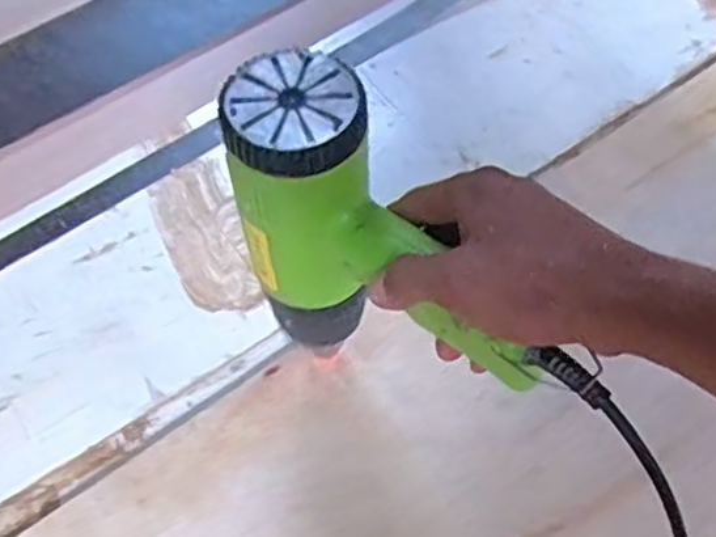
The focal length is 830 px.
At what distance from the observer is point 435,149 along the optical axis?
0.73 meters

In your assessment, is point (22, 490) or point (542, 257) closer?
point (542, 257)

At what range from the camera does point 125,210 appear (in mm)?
703

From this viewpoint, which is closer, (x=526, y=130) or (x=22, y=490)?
(x=22, y=490)

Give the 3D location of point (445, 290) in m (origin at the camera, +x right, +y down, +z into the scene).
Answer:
(0.038, 0.009, 0.354)

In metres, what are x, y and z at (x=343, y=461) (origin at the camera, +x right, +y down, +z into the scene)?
(-0.010, 0.136, 0.585)

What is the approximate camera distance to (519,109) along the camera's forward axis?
0.74 meters

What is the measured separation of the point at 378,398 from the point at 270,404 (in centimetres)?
7.9

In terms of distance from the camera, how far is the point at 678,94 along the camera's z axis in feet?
2.42

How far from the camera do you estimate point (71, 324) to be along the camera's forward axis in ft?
2.15

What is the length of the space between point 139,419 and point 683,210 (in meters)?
0.47

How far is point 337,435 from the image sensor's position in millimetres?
594

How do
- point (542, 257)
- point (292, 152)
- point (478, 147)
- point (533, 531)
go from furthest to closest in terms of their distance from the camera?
point (478, 147) > point (533, 531) > point (292, 152) > point (542, 257)

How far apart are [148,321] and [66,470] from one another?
123mm

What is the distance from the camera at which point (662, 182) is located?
698mm

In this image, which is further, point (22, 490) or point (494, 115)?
point (494, 115)

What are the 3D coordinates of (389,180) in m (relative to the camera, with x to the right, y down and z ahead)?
(0.027, -0.077, 0.720)

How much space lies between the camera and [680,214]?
0.69 meters

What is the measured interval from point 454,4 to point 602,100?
0.567 feet

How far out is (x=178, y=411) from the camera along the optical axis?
0.62m

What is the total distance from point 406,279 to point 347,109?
0.277 feet

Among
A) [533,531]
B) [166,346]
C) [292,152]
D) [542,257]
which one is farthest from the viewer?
[166,346]

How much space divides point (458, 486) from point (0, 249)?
0.41 meters
